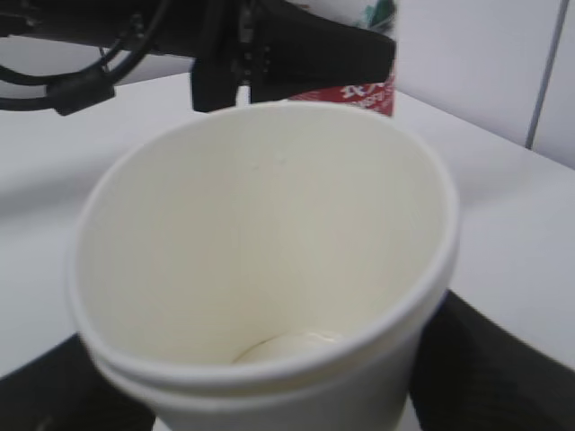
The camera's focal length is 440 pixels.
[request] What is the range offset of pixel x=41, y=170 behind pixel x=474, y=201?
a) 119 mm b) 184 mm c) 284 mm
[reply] a
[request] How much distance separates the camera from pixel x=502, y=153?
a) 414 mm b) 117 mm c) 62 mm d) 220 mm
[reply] a
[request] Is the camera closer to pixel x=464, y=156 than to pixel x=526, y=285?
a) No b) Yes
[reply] a
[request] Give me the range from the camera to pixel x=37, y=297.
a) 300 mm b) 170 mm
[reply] a
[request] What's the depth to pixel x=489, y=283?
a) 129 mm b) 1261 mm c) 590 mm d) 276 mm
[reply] d
